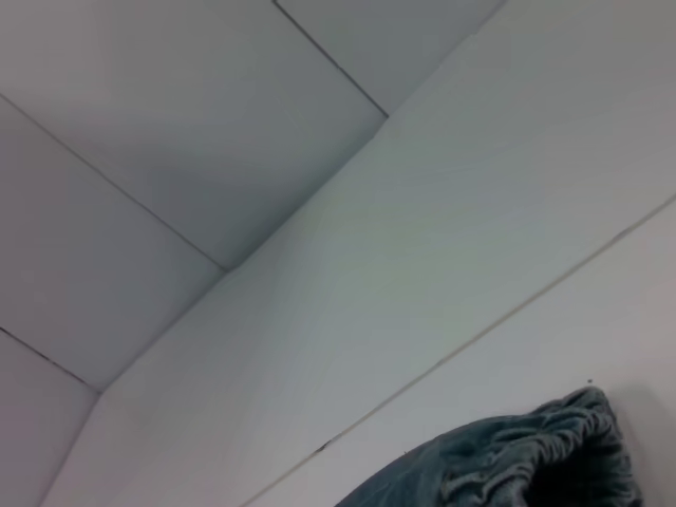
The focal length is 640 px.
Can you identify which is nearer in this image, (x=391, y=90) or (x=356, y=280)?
(x=356, y=280)

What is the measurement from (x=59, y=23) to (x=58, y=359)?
0.62 meters

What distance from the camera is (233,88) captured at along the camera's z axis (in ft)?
3.04

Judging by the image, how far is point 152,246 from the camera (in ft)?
3.52

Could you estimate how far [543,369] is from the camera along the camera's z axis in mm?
354

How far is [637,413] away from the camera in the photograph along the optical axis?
0.29 metres

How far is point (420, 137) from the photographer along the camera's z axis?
2.566 feet

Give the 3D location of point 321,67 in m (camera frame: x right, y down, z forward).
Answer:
(-0.031, -0.268, 0.909)

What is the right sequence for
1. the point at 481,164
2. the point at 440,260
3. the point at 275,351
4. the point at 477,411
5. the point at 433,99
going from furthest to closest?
the point at 433,99 > the point at 275,351 > the point at 481,164 > the point at 440,260 > the point at 477,411

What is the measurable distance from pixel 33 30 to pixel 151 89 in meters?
0.17

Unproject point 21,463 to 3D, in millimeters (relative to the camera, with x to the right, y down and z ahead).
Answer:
(-526, 338, 1055)

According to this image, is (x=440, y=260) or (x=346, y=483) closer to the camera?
(x=346, y=483)

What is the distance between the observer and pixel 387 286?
0.58 metres

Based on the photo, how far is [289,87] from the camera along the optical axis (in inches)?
36.39

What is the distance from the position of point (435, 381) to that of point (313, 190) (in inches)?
24.43

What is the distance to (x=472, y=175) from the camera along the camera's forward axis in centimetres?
59.6

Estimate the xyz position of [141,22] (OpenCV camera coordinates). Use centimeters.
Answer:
(-27.7, -32.0, 88.3)

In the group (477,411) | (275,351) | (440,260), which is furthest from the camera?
(275,351)

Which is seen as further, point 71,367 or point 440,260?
point 71,367

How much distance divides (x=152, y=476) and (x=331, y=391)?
12.46 inches

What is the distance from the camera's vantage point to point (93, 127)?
3.172ft

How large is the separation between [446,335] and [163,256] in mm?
738

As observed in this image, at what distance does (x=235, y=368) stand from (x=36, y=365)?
612 mm
